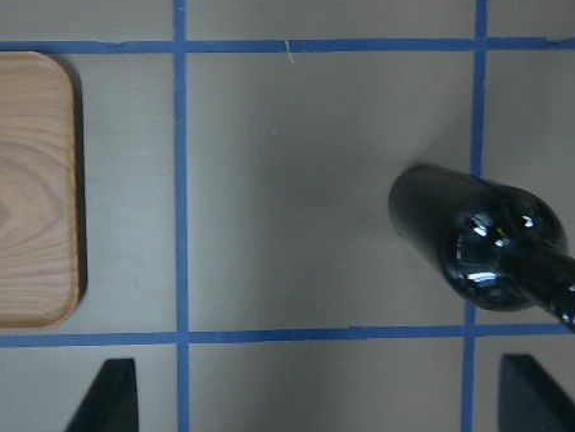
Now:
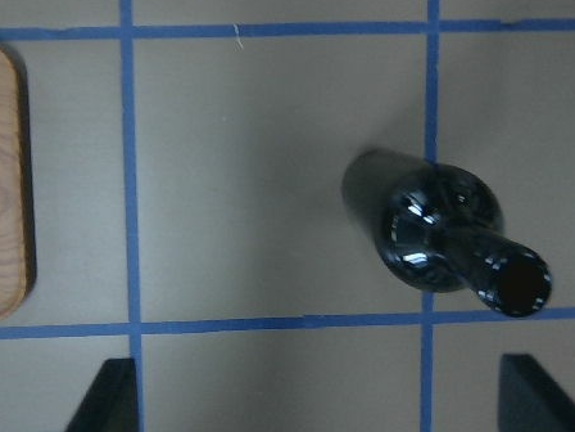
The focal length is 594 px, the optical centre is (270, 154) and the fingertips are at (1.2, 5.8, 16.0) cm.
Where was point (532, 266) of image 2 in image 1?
out of view
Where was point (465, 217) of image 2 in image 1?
[532, 240]
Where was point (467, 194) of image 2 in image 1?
[531, 215]
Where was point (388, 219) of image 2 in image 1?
[452, 238]
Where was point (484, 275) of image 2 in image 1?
[569, 302]
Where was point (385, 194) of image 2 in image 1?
[448, 215]
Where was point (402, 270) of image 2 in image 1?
[464, 288]
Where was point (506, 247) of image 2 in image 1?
out of view
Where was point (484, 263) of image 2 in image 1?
[568, 291]
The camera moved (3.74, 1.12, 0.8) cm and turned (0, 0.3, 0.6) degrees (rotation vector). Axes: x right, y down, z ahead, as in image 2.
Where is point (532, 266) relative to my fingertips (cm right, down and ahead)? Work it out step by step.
Match in image 1: out of view, so can't triangulate
Depth ~ 23.4 cm
Right of the camera = (x - centre x) * depth / focal length = (532 - 270) * 23.4 / 594 = 10.3 cm
Down from the camera = (y - centre y) * depth / focal length = (266 - 154) * 23.4 / 594 = 4.4 cm
Offset = (right, down, depth) - fingertips = (10.3, 4.4, 23.4) - (1.2, 5.8, 16.0) = (9.1, -1.4, 7.4) cm
Between the fingers? no
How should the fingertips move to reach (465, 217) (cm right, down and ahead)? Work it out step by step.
Match in image 1: (532, 240)
Lens distortion: small
With the camera's turn undone = (532, 240) rotated by (0, -0.3, -0.6) degrees = (529, 237)
Shift in x = 529 - 465 = 64 px
Pixels from centre = 529 - 270 = 259 px
Depth = (focal length * move right - pixels from centre * move ahead) / shift = (594 * 3.74 - 259 * 0.8) / 64 = (2221.56 - 207.2) / 64 = 2014.36 / 64 = 31.5 cm
Right of the camera = (x - centre x) * depth / focal length = (465 - 270) * 31.5 / 594 = 10.3 cm
Down from the camera = (y - centre y) * depth / focal length = (217 - 154) * 31.5 / 594 = 3.3 cm
Offset = (right, down, depth) - fingertips = (10.3, 3.3, 31.5) - (1.2, 5.8, 16.0) = (9.1, -2.5, 15.5) cm
Between the fingers? no
